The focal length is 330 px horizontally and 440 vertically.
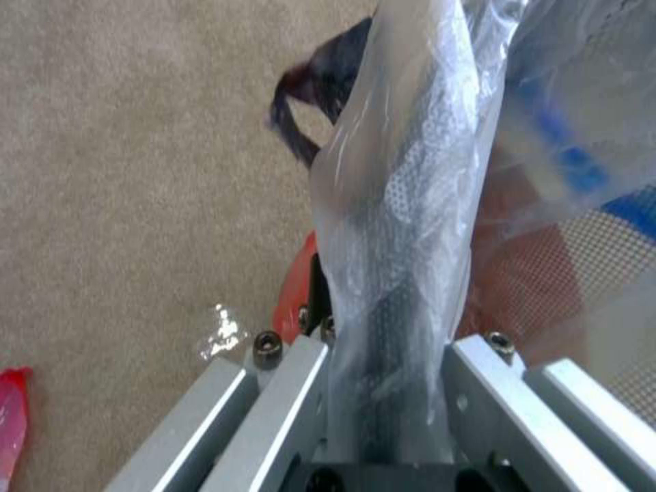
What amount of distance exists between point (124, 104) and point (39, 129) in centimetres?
9.4

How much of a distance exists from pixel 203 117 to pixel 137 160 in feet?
0.33

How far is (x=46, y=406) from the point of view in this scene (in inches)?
12.59

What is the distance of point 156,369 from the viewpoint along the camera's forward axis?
1.190 feet

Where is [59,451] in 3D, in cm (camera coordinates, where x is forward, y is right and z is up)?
(31.3, -25.5, -14.7)

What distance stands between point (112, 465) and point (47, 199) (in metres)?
0.23

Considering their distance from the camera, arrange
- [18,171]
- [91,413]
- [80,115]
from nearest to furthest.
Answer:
[91,413] → [18,171] → [80,115]

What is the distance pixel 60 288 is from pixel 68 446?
0.12 metres

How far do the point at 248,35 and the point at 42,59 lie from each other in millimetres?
280

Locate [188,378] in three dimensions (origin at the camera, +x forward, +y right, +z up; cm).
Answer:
(37.2, -15.6, -11.2)

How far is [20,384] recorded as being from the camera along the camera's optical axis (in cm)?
31.0

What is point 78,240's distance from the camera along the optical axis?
1.226 ft

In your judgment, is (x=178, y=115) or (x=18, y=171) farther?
(x=178, y=115)

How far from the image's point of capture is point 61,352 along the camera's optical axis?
336 millimetres

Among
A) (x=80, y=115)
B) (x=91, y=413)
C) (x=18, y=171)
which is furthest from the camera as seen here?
(x=80, y=115)

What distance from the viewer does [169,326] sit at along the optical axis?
0.38m

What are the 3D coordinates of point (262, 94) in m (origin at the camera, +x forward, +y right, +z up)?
(0.526, -0.103, 0.178)

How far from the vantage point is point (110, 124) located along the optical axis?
42.6 centimetres

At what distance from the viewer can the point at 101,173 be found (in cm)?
40.3

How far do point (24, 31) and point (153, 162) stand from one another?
205mm

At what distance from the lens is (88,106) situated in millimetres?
423

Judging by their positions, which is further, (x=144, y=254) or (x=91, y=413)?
(x=144, y=254)
